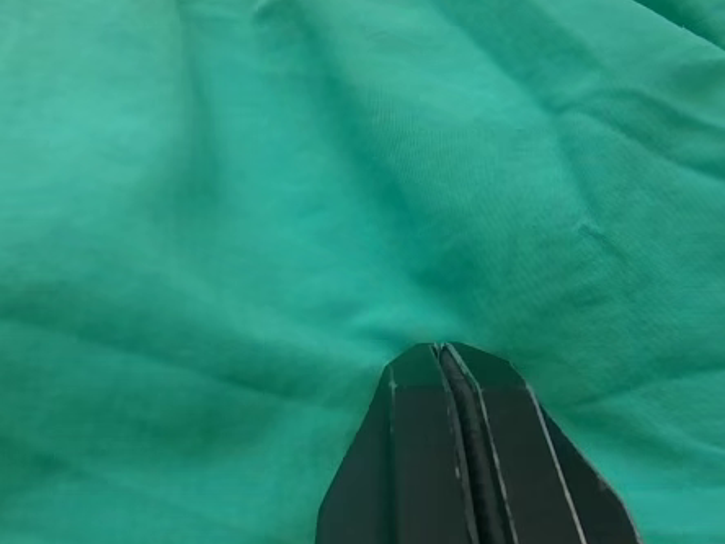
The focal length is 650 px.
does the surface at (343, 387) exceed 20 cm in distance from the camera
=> no
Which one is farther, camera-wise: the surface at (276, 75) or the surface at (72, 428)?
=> the surface at (276, 75)
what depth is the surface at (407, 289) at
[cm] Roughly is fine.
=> 10 cm
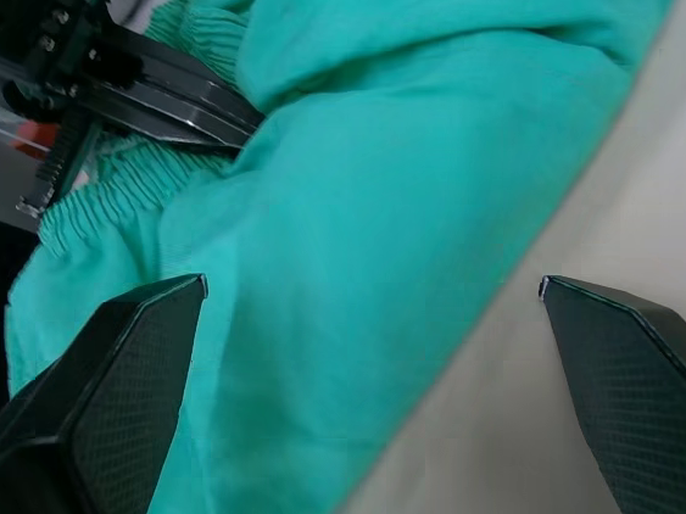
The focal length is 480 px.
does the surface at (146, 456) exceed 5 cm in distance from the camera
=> yes
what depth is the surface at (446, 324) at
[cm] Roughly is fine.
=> 10 cm
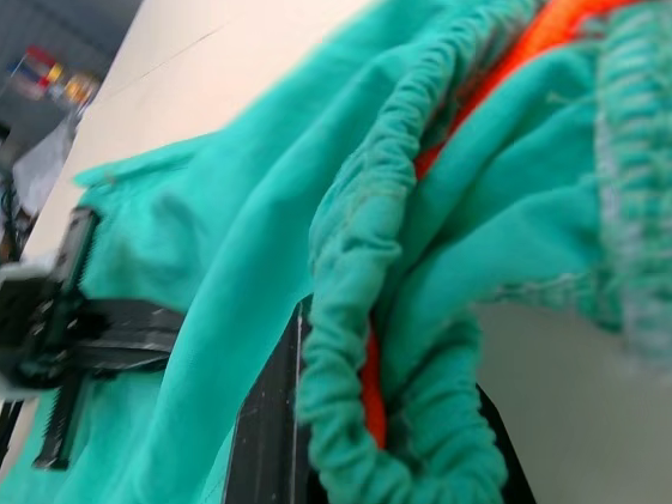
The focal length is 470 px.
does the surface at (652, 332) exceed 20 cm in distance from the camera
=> no
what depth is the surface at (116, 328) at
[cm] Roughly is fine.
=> 18 cm
